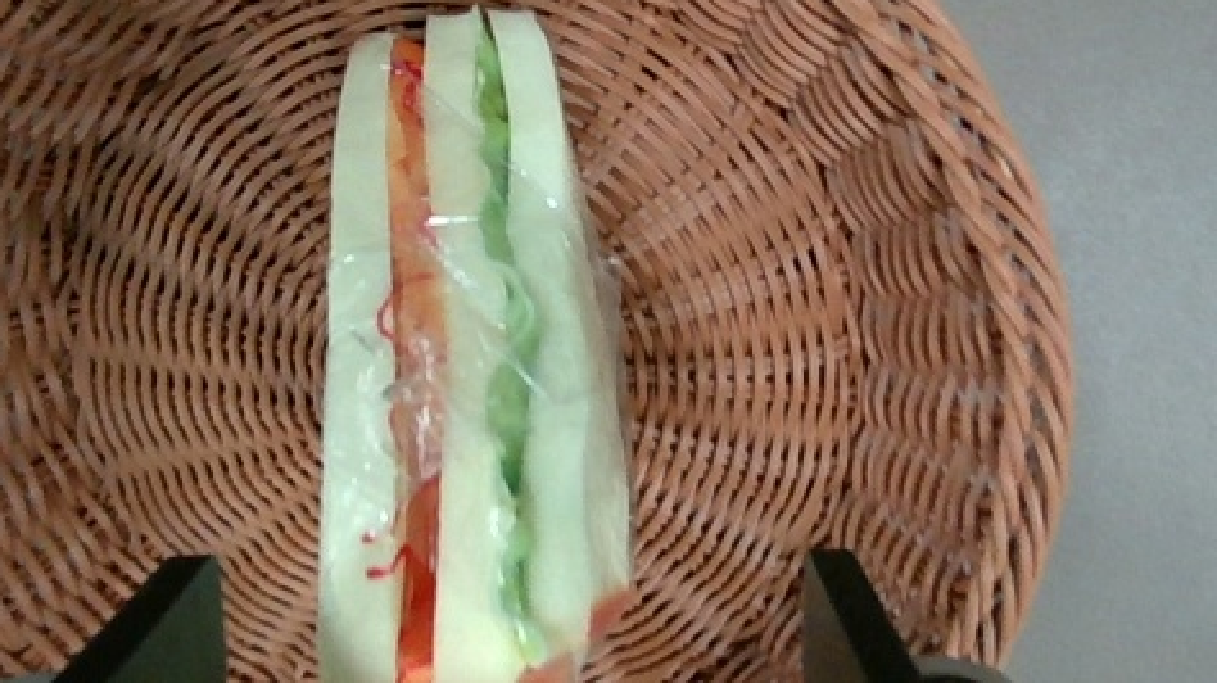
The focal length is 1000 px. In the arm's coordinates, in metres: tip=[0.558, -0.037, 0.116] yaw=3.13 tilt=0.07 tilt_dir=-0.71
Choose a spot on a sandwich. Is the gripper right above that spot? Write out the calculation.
Sandwich: pixel (463, 383)
Spot straight below the gripper: (577, 554)
Offset right in the image ≈ -0.021 m
Offset up in the image ≈ 0.027 m
Image right, in the arm's axes = (cos(yaw), sin(yaw)) = (cos(3.13), sin(3.13)) = (-1.000, 0.012)
Image up, in the arm's axes = (-sin(yaw), cos(yaw)) = (-0.012, -1.000)
Move = offset right × image right + offset up × image up = -0.021 × (-1.000, 0.012) + 0.027 × (-0.012, -1.000) = (0.021, -0.027) m
Goal = tip + move = (0.558, -0.037) + (0.021, -0.027) = (0.579, -0.064) m
Distance to move = √(0.021² + (-0.027)²) = 0.034 m
Lined up (within 0.02 m)? 0.034 ≥ 0.02, so no
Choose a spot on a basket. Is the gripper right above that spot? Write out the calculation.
Basket: pixel (848, 132)
Spot straight below the gripper: (577, 554)
Offset right in the image ≈ 0.056 m
Offset up in the image ≈ 0.069 m
Image right, in the arm's axes = (cos(yaw), sin(yaw)) = (cos(3.13), sin(3.13)) = (-1.000, 0.012)
Image up, in the arm's axes = (-sin(yaw), cos(yaw)) = (-0.012, -1.000)
Move = offset right × image right + offset up × image up = 0.056 × (-1.000, 0.012) + 0.069 × (-0.012, -1.000) = (-0.057, -0.068) m
Goal = tip + move = (0.558, -0.037) + (-0.057, -0.068) = (0.501, -0.105) m
Distance to move = √((-0.057)² + (-0.068)²) = 0.089 m
Lined up (within 0.02 m)? 0.089 ≥ 0.02, so no
